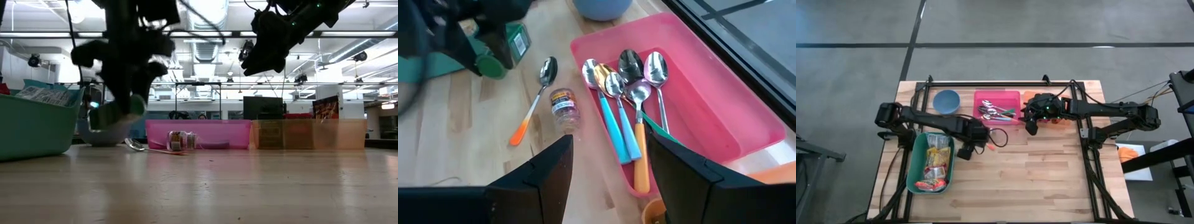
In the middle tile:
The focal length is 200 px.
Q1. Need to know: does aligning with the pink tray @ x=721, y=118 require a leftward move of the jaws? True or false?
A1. False

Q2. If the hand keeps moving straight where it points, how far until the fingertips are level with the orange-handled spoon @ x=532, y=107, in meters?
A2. 0.225 meters forward.

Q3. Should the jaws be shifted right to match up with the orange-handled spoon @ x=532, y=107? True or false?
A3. False

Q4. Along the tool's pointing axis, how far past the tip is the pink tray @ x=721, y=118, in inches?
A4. 7.2 inches or so.

